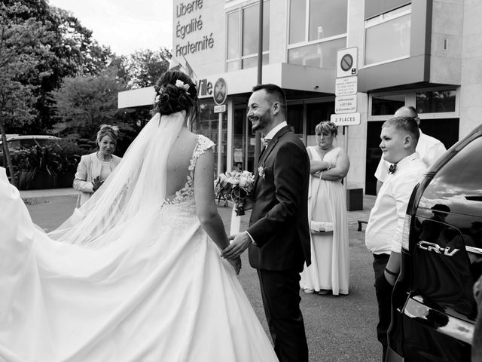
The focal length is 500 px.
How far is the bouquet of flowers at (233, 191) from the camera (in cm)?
365.4
